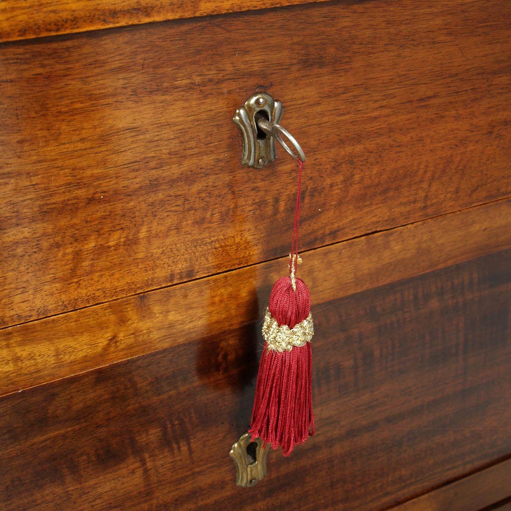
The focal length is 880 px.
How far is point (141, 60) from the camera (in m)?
0.433
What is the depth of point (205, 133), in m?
0.457
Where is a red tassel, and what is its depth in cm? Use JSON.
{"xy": [286, 361], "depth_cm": 49.9}
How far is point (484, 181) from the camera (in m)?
0.548
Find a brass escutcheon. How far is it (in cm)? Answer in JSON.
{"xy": [249, 460], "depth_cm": 56.5}
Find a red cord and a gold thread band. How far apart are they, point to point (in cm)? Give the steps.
Red cord: at (296, 223), depth ≈ 48.2 cm
Gold thread band: at (286, 333), depth ≈ 49.2 cm
Difference across the image ≈ 6.1 cm
Depth difference = 49.2 - 48.2 = 1.0 cm
Total distance = √(difference across the image² + depth difference²) = √(6.1² + 1.0²) = 6.2 cm
